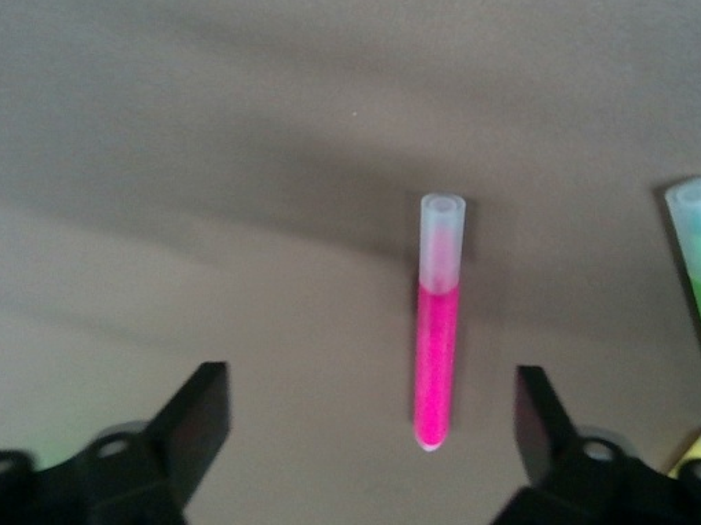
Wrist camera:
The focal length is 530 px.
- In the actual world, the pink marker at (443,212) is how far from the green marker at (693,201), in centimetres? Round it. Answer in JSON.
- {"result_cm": 8}
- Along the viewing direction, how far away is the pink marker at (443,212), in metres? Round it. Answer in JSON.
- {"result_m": 0.19}
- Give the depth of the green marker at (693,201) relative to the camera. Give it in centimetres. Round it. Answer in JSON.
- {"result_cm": 17}
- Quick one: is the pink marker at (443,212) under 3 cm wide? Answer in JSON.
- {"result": true}
